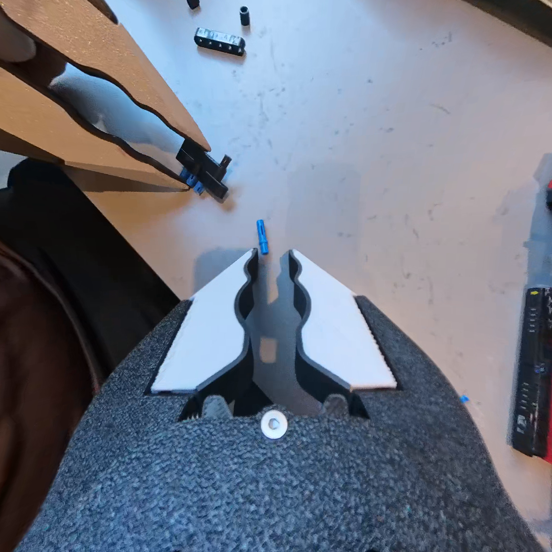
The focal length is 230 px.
Of pixel (x=236, y=310) and pixel (x=208, y=97), the lower depth value goes to pixel (x=236, y=310).
Measured from the camera, pixel (x=492, y=63) is 17.5 centimeters away.
From the lens, pixel (x=176, y=147) is about 17.0 centimeters away.
Depth-wise, of pixel (x=491, y=376) and pixel (x=312, y=4), the nearer is pixel (x=491, y=376).
The estimated depth of the short blue plastic connector pin at (x=261, y=236) from the camera is 15.4 centimeters.
Seen from the camera, pixel (x=452, y=133) lies at a depth of 16.7 centimeters.
